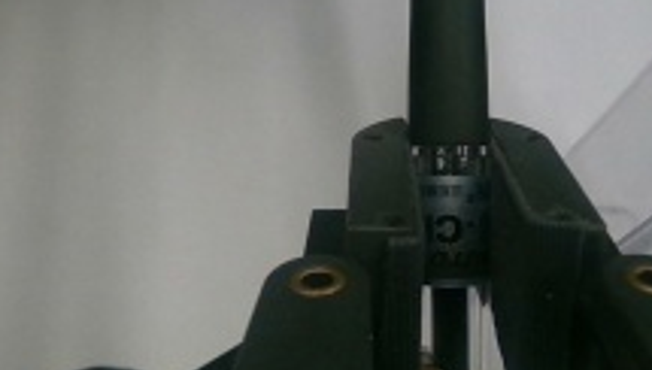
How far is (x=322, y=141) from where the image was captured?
0.858ft

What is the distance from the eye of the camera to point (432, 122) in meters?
0.105

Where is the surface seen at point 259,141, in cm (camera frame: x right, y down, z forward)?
(-2.5, -1.7, 25.5)

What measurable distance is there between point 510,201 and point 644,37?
30.0 cm

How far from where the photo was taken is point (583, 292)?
0.246ft

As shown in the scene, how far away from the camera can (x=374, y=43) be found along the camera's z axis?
291 millimetres

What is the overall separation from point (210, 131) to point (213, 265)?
2.10 inches

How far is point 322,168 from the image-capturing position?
0.838 feet

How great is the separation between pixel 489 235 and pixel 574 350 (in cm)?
2.1

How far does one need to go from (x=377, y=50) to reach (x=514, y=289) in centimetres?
22.0

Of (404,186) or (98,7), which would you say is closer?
(404,186)

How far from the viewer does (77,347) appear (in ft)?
0.686

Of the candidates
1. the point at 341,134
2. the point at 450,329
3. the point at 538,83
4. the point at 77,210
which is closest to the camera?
the point at 450,329

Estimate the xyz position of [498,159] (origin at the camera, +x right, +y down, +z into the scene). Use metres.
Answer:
(0.025, -0.004, 0.093)

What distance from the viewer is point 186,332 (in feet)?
0.712

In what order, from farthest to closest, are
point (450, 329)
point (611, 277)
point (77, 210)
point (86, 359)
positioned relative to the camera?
1. point (77, 210)
2. point (86, 359)
3. point (450, 329)
4. point (611, 277)

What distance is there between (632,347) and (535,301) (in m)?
0.016

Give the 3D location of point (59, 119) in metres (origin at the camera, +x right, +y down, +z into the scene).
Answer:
(-0.096, -0.024, 0.244)

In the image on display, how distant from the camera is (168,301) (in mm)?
220

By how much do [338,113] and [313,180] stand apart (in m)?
0.034

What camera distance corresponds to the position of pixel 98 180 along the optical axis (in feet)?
0.773

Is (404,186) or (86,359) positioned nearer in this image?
(404,186)

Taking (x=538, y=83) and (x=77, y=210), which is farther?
(x=538, y=83)
